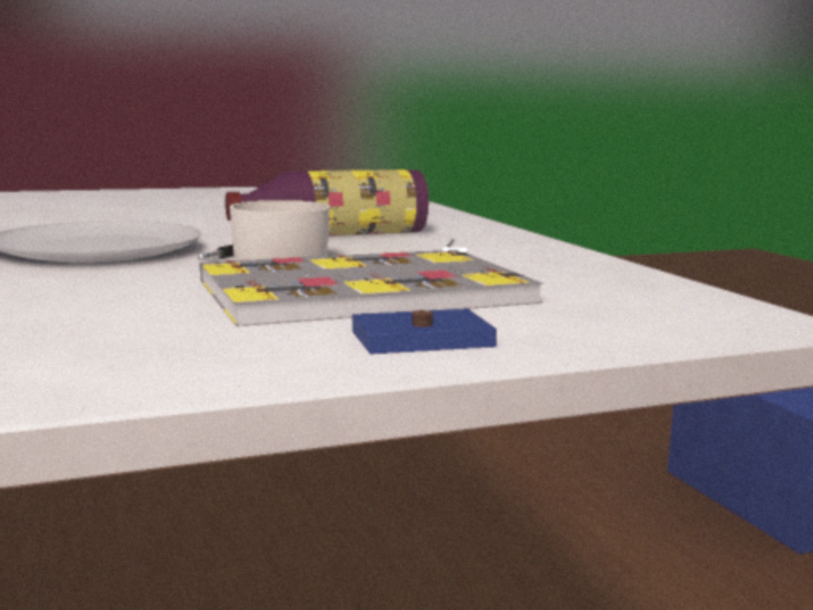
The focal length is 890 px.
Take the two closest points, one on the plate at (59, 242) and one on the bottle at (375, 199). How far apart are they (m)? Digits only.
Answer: 0.037
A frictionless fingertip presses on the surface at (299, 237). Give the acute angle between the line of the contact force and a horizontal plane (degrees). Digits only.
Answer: 3
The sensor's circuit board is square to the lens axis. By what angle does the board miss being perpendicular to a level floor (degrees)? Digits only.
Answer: 13
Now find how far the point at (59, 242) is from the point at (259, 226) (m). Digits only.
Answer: 0.244
